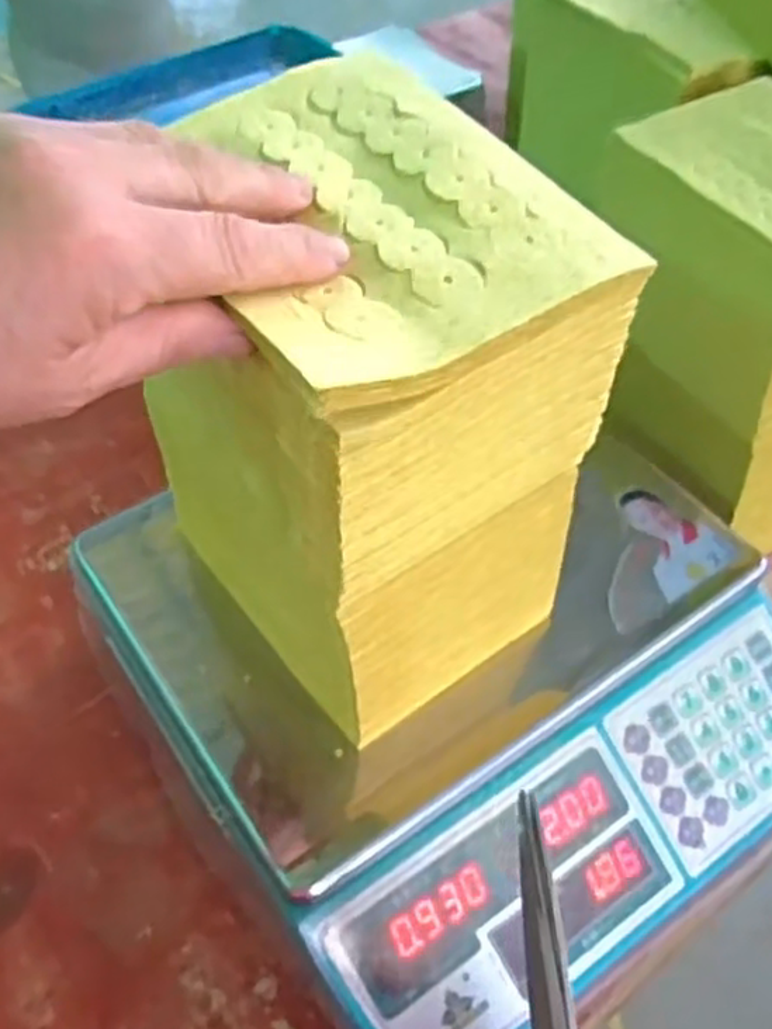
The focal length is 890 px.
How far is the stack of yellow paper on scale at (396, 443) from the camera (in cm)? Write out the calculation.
Endpoints: (362, 56), (362, 748)
Real span ≈ 28.7 cm
Span in pixels = 748 - 56 = 692 px
Depth = focal length × real span / span in pixels = 890 × 28.7 / 692 = 36.9 cm
